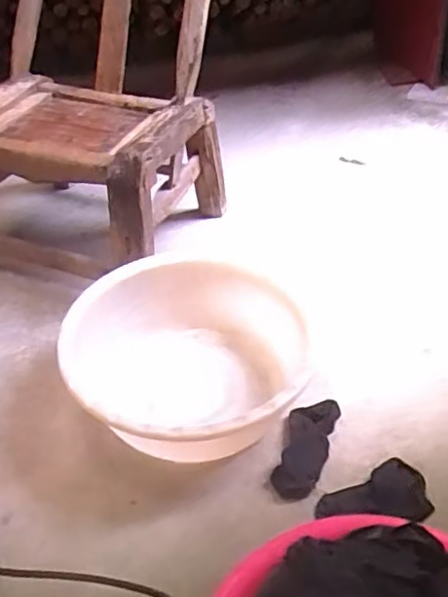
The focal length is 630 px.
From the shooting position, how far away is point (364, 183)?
1.44 meters

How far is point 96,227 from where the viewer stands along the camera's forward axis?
1303 mm

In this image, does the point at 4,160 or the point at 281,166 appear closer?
the point at 4,160

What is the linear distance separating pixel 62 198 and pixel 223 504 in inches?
33.95

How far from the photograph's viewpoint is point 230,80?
2.03m

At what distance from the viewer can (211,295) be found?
3.337ft

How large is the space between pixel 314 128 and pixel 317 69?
56.6 centimetres

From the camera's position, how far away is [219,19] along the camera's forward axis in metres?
2.05

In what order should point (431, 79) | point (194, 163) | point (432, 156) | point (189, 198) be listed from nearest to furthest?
1. point (194, 163)
2. point (189, 198)
3. point (432, 156)
4. point (431, 79)

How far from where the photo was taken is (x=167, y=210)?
1103mm

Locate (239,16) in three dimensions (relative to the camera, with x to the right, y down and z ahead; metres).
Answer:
(0.050, -0.938, 2.043)

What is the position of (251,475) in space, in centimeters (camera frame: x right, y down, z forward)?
(3.6, 23.3, 84.1)

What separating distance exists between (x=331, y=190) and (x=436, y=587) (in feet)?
3.34

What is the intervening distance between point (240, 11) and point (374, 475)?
167.2 cm

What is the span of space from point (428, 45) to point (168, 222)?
0.92m

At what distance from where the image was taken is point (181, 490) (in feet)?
2.72

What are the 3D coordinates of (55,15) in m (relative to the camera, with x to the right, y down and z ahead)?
(-0.523, -0.879, 1.869)

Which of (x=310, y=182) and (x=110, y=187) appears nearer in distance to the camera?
(x=110, y=187)

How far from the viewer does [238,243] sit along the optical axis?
1299mm

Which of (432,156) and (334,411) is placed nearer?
(334,411)

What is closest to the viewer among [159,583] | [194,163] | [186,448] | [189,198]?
[159,583]

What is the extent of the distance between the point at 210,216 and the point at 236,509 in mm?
655

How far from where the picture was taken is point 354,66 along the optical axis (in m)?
1.81
